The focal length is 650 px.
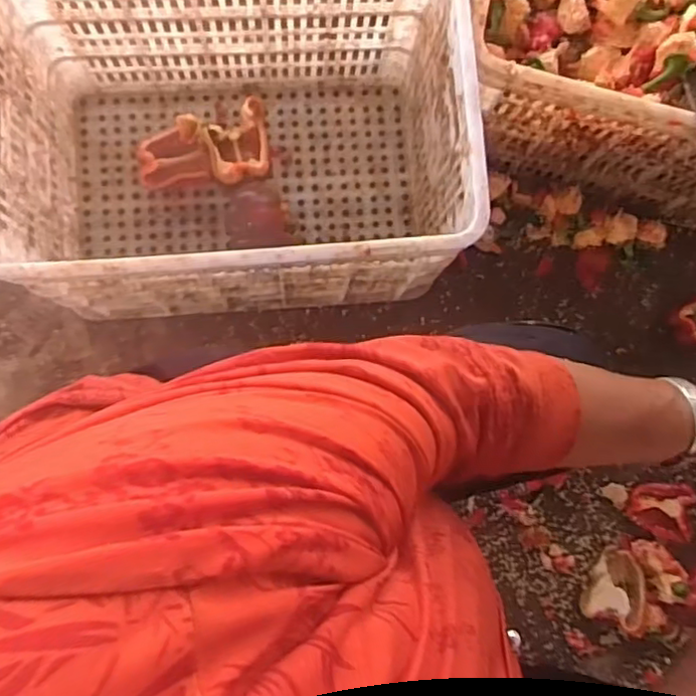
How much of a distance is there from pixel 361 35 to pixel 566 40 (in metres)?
0.271

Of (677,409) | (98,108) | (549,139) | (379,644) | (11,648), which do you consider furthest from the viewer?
(98,108)

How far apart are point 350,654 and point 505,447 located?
20.8 cm

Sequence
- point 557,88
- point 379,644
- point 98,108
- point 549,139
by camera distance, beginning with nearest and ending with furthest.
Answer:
point 379,644 → point 557,88 → point 549,139 → point 98,108

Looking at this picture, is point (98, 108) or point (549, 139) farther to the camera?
point (98, 108)

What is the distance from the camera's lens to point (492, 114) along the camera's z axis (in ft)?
2.760

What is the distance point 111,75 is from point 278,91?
0.240m

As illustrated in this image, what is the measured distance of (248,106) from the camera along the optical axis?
0.911 meters

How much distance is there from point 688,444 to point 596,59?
62.6cm

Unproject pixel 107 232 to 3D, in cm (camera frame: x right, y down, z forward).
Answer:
(-34.7, -16.6, 93.0)

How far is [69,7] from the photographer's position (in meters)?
0.767

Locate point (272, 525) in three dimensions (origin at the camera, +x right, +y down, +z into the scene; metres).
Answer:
(-0.020, 0.047, 0.170)

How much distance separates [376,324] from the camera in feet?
3.182

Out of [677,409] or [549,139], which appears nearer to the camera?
[677,409]

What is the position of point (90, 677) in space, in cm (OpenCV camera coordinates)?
(-5.2, 6.6, 12.9)

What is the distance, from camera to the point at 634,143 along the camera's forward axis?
830 mm

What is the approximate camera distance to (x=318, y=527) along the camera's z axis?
185 millimetres

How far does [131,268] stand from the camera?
2.103 ft

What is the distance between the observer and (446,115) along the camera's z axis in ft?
2.570

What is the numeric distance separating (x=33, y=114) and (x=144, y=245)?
0.217m

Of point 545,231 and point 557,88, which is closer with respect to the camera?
point 557,88

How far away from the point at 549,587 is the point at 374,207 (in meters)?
0.618

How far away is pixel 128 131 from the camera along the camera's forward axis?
95.3cm
